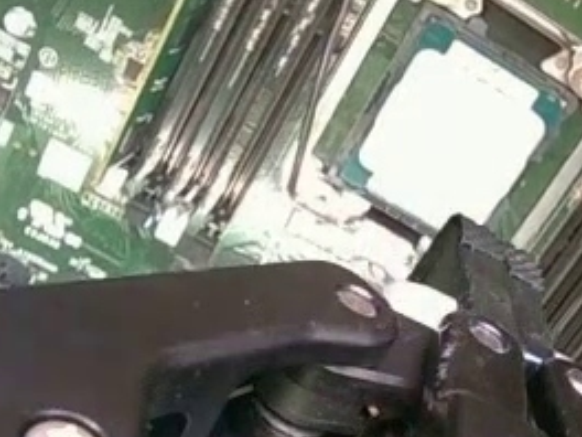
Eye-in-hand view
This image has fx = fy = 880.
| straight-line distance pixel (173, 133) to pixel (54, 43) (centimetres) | 4.1 |
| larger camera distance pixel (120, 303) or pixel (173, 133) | pixel (173, 133) |
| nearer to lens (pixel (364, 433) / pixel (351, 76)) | pixel (364, 433) |
